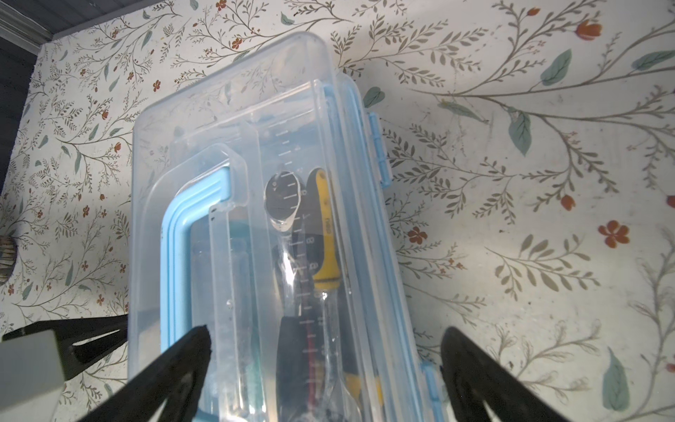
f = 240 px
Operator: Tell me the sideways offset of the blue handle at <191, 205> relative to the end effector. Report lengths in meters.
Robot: 0.072 meters left
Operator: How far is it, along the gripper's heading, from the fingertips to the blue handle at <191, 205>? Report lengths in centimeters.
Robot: roughly 5.6 centimeters
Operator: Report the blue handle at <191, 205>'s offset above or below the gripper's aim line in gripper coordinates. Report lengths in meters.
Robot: 0.029 meters up
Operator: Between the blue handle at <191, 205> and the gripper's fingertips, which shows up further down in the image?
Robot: the gripper's fingertips
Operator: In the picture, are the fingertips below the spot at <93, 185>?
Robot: yes
